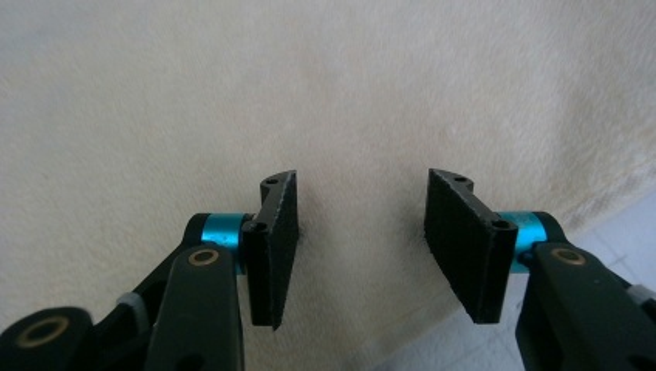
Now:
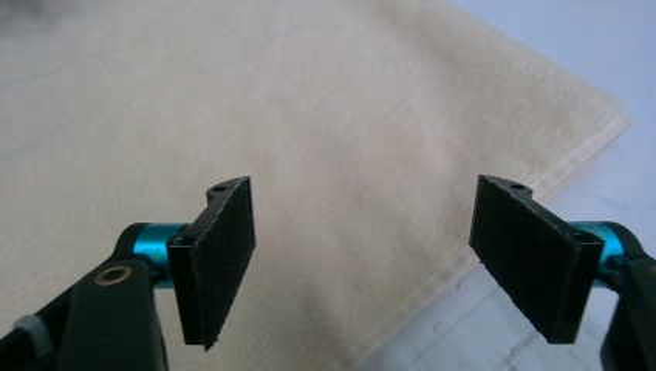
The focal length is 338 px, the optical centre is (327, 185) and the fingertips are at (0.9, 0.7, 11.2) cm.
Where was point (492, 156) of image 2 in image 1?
[632, 96]
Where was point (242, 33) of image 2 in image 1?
out of view
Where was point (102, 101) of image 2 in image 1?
out of view
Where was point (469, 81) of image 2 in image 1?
[601, 2]
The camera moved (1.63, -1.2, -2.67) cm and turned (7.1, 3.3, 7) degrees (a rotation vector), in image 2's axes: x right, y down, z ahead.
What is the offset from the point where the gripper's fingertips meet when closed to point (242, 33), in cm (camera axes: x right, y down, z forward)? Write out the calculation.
Same point in image 1: out of view, so can't triangulate
Estimated depth: about 22.9 cm
Right of the camera = (x - centre x) * depth / focal length = (242 - 327) * 22.9 / 338 = -5.8 cm
Down from the camera = (y - centre y) * depth / focal length = (33 - 185) * 22.9 / 338 = -10.3 cm
Offset = (right, down, depth) - fingertips = (-5.8, -10.3, 22.9) - (0.9, 0.7, 11.2) = (-6.7, -11.0, 11.7) cm
Between the fingers? no
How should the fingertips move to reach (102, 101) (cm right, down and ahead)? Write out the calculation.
Same point in image 1: out of view, so can't triangulate
Estimated depth: about 20.4 cm
Right of the camera = (x - centre x) * depth / focal length = (102 - 327) * 20.4 / 338 = -13.6 cm
Down from the camera = (y - centre y) * depth / focal length = (101 - 185) * 20.4 / 338 = -5.1 cm
Offset = (right, down, depth) - fingertips = (-13.6, -5.1, 20.4) - (0.9, 0.7, 11.2) = (-14.5, -5.8, 9.2) cm
Between the fingers? no
